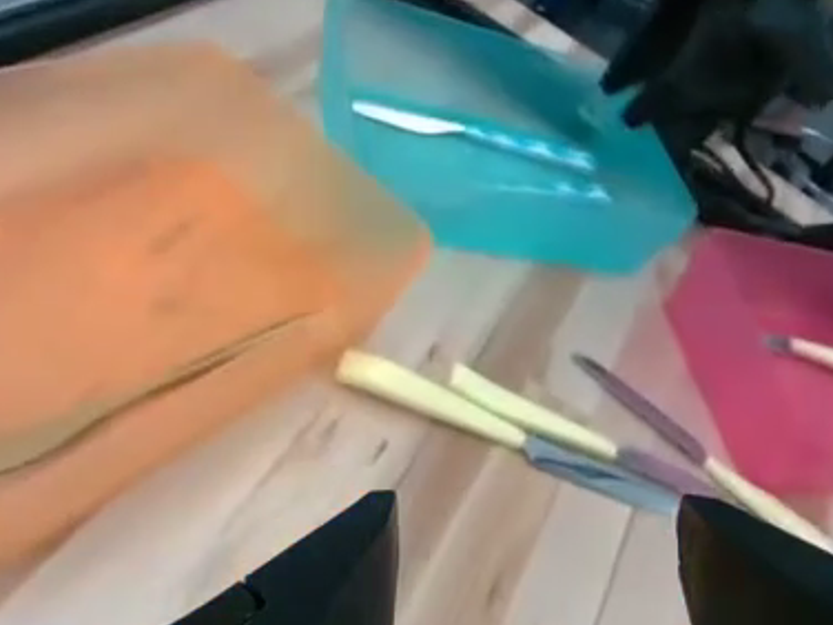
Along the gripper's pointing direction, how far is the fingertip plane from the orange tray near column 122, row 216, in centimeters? 29.8
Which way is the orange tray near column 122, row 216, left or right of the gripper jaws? left
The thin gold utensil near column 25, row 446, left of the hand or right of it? left
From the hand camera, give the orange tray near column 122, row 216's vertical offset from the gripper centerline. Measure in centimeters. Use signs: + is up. +1.7
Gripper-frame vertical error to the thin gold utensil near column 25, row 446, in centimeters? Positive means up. -6.4
